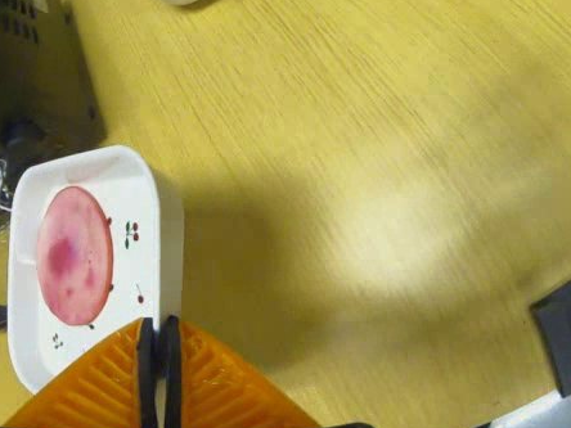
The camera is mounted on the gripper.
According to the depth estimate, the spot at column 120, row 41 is 35.6 centimetres from the camera.
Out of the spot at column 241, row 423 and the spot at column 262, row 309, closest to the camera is the spot at column 241, row 423.
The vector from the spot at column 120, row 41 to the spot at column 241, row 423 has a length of 40.0 centimetres.
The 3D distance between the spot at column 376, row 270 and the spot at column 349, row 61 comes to 15.6 centimetres.
